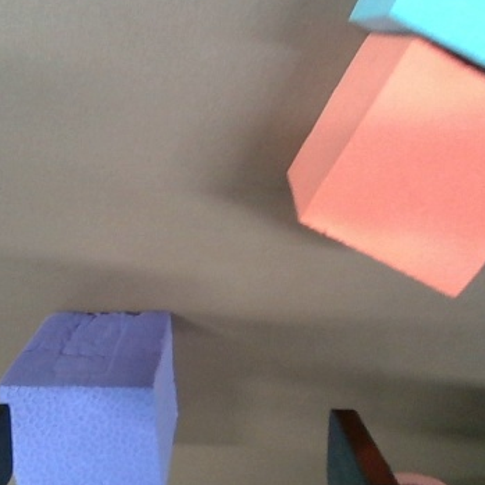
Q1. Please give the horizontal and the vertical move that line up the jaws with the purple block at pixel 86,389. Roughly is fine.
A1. 3 centimeters left, 0 centimeters up

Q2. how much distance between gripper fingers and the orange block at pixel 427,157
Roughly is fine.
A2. 11 centimeters

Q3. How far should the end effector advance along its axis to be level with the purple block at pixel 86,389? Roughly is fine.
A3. 3 centimeters

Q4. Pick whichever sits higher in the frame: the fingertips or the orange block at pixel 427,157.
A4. the orange block at pixel 427,157

